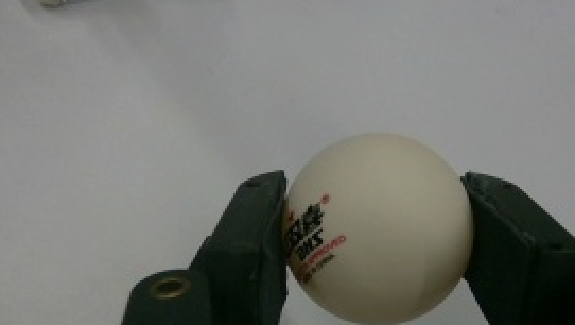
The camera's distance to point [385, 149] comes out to 3.2 inches.
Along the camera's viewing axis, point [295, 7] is 9.3 inches out.
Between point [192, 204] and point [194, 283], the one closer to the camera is point [194, 283].
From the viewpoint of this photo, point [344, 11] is 9.3 inches away.
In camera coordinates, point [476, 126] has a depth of 8.1 inches.
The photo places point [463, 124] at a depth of 8.1 inches.
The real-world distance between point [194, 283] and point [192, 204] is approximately 4.5 inches.
